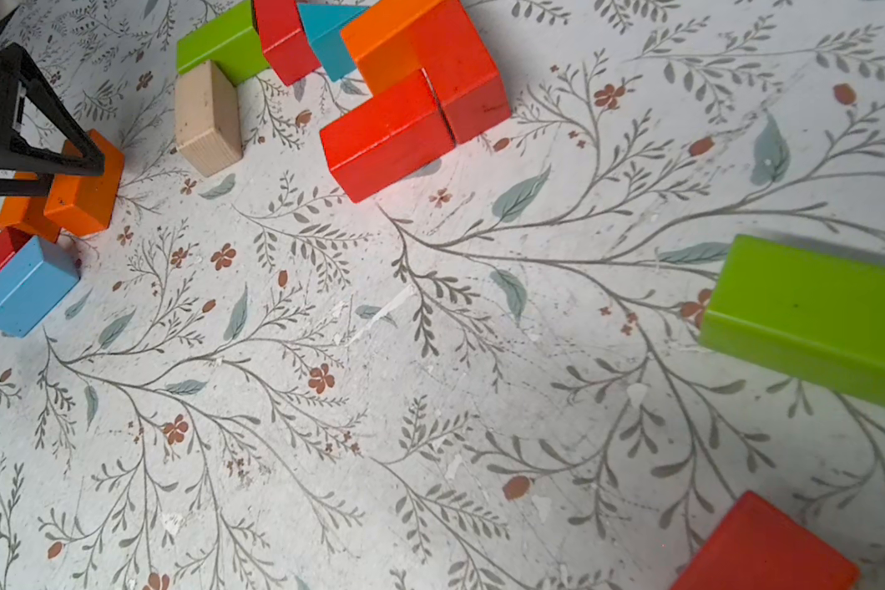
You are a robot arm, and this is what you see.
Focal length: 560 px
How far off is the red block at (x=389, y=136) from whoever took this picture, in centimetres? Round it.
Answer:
27 cm
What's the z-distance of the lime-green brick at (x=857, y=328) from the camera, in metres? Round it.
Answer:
0.16 m
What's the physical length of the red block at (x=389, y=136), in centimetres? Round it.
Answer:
6 cm
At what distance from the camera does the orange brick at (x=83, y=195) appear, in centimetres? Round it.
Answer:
38 cm
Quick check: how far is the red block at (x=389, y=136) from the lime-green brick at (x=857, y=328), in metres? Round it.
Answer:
0.19 m
